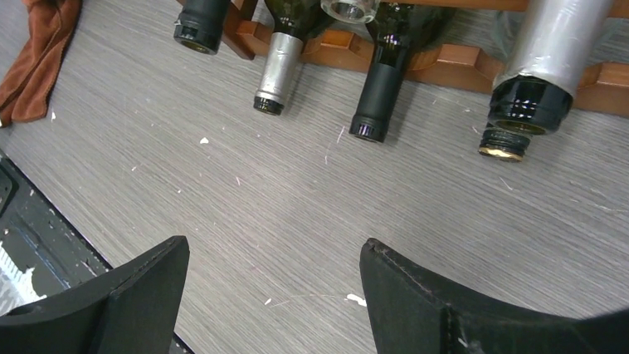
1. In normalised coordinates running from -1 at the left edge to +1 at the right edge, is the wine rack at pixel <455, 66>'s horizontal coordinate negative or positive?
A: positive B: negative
A
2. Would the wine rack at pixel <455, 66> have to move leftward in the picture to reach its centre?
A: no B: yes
B
